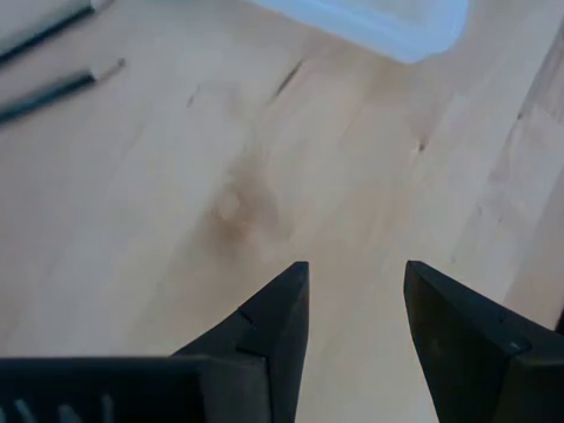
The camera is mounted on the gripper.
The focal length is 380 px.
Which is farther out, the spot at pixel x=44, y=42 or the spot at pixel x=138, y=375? When the spot at pixel x=44, y=42 and the spot at pixel x=138, y=375 are compared by camera distance, the farther is the spot at pixel x=44, y=42.
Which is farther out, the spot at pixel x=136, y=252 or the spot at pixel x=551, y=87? When the spot at pixel x=136, y=252 and the spot at pixel x=551, y=87 are compared by camera distance, the farther is the spot at pixel x=551, y=87.
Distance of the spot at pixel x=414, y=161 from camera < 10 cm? no
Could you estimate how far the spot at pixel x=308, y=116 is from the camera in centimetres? Looking through the camera, the spot at pixel x=308, y=116 is about 21.5 cm away.
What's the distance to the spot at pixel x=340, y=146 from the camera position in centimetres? The z-distance from the camera to the spot at pixel x=340, y=146 is 21.7 cm.
